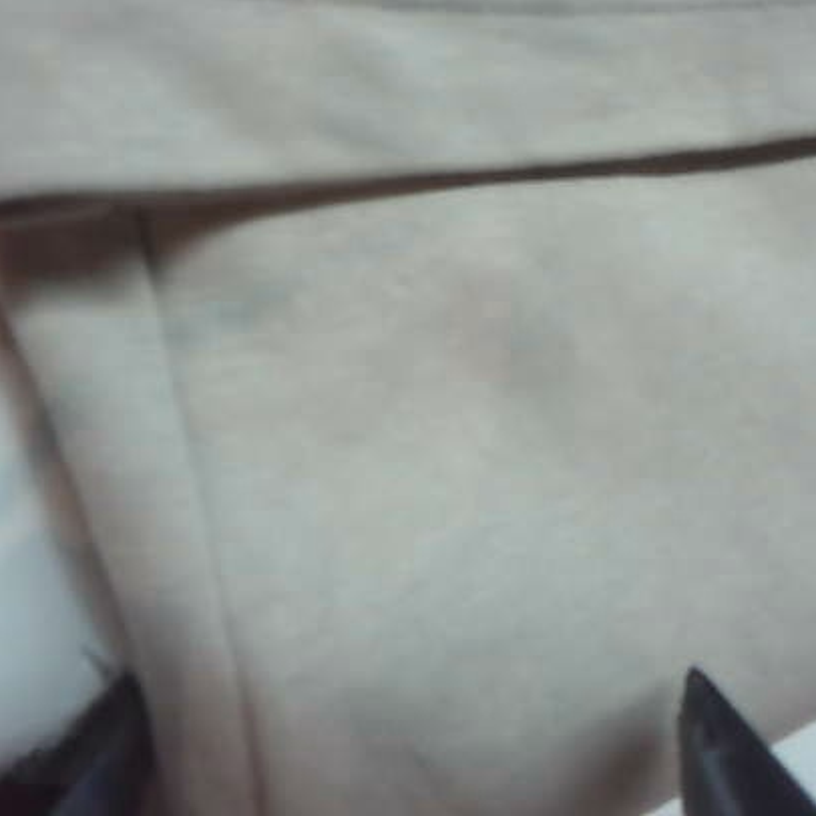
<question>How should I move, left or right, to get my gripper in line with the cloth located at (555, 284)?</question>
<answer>right</answer>
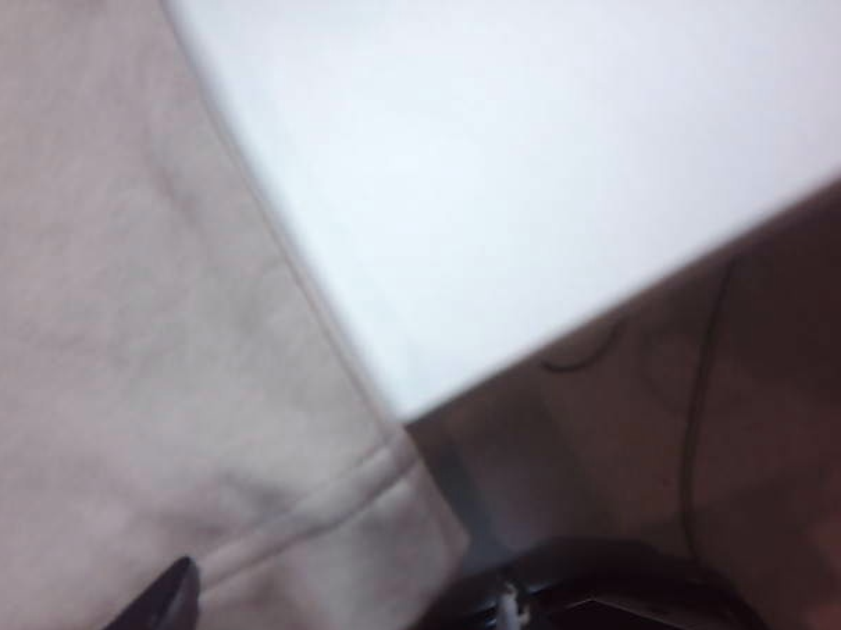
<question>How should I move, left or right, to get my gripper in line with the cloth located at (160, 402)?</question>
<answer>left</answer>
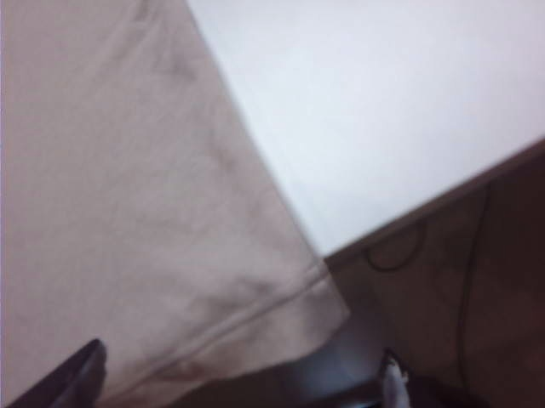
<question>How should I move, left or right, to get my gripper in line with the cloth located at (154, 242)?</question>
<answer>left</answer>
